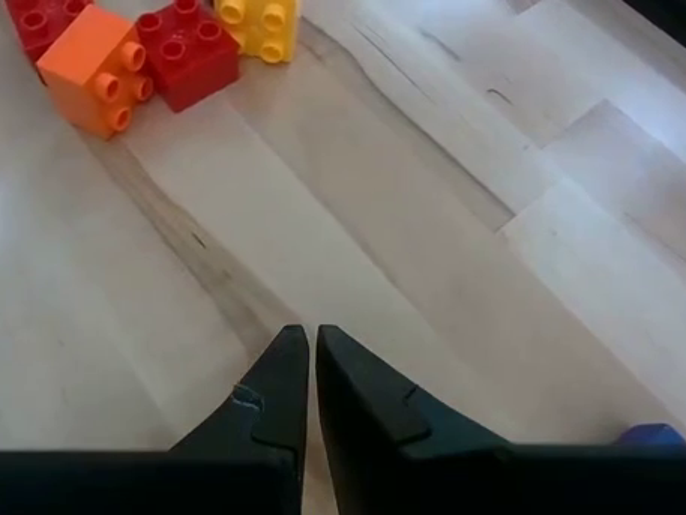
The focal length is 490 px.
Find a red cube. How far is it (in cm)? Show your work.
Position in the image: (183, 38)
Edges: (147, 69), (224, 31)
Size in pixels = sqrt((224 - 147)^2 + (69 - 31)^2) = 86 px
Physical size: about 3.2 cm
Depth = focal length * physical size / size in pixels = 490 * 3.2 / 86 = 18.2 cm
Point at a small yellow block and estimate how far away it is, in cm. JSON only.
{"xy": [267, 42], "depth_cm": 19.4}
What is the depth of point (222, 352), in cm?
16.2
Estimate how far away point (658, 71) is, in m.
0.213
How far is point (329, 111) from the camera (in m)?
0.199
